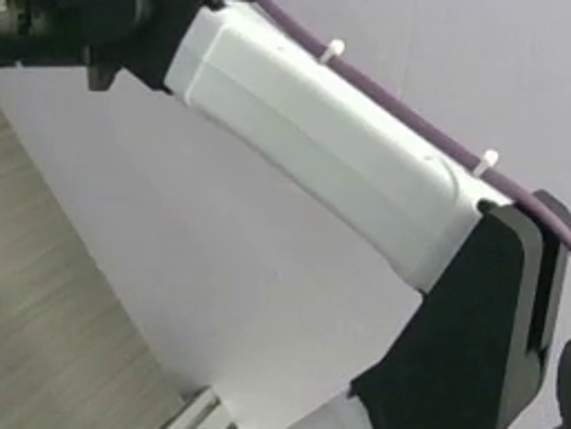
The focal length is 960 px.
the point at [29, 354] distance from viewpoint: 30 in
the point at [481, 261] distance from viewpoint: 16 in
the point at [145, 254] distance from viewpoint: 35 in
the point at [261, 136] distance from viewpoint: 19 in
